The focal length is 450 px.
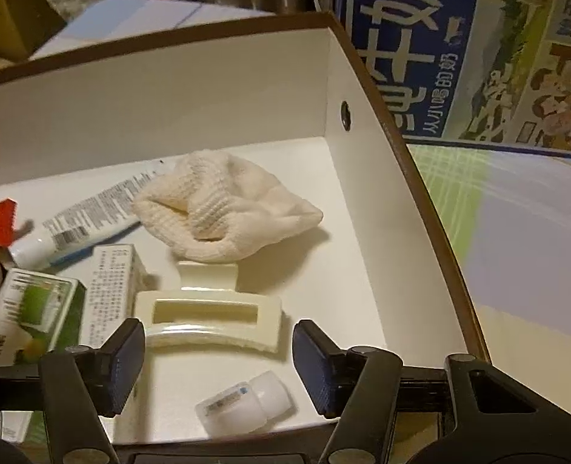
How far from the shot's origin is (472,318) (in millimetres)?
158

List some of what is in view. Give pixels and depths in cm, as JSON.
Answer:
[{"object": "small bottle", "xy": [244, 405], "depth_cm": 23.6}]

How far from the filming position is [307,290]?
29.3 centimetres

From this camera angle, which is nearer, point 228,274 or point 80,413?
point 80,413

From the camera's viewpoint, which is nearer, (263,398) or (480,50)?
(263,398)

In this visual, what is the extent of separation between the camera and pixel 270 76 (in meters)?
0.308

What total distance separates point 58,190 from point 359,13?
0.271 meters

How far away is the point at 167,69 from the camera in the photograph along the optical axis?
0.942ft

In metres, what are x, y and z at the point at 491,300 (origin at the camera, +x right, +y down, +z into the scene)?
(0.143, 0.047, 0.288)

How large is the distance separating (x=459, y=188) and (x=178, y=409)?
26.2cm

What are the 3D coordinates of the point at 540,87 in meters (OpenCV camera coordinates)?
(0.205, -0.109, 0.304)

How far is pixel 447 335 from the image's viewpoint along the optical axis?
17.8cm

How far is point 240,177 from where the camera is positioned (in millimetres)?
266

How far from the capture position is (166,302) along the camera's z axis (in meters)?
0.258

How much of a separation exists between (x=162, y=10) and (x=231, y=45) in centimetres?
29.9

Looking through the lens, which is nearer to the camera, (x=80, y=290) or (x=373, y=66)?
(x=80, y=290)

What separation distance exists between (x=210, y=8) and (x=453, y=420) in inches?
21.44

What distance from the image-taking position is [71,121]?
0.998ft
